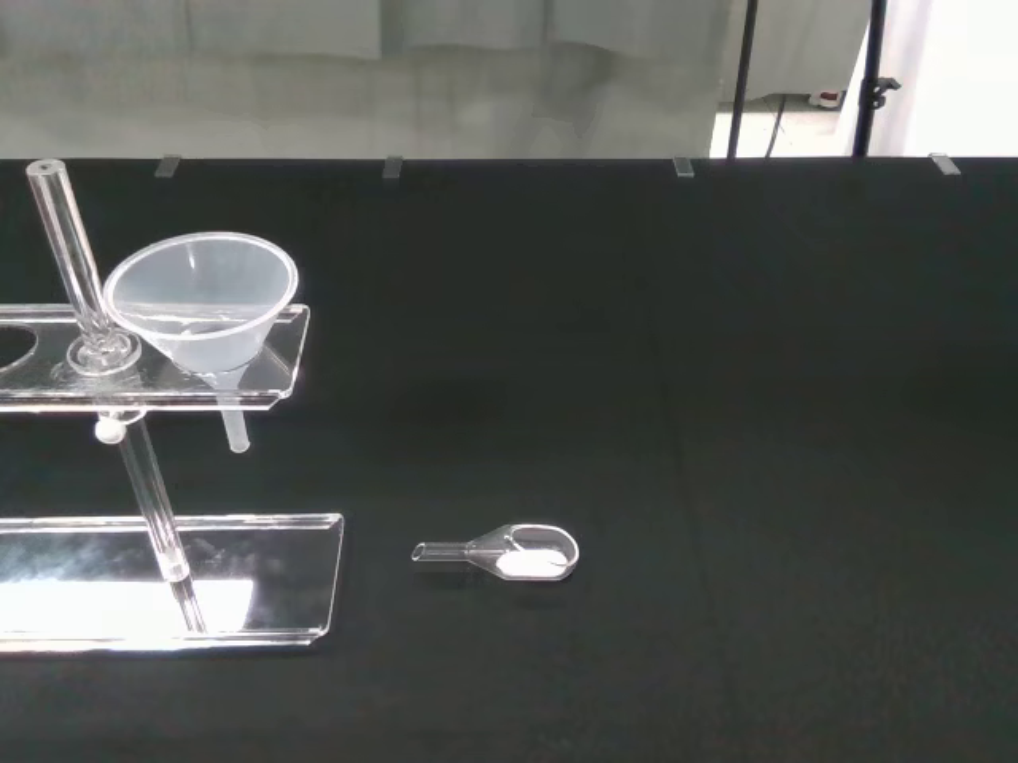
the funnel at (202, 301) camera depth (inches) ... 19
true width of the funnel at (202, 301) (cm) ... 7
